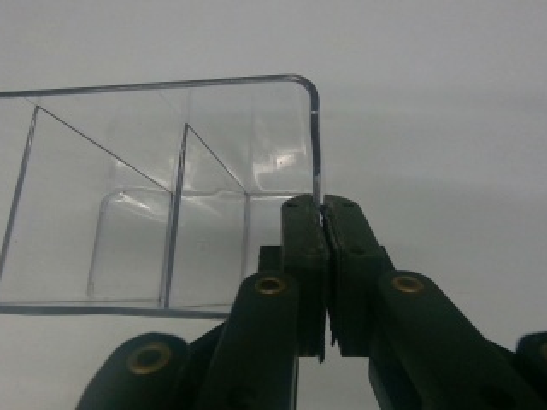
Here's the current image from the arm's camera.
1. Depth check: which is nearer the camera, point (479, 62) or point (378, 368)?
Point (378, 368).
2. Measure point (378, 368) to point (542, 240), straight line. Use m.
0.137 m.
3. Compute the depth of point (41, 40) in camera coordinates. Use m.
0.253 m.
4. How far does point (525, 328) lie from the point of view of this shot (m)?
0.156 m.
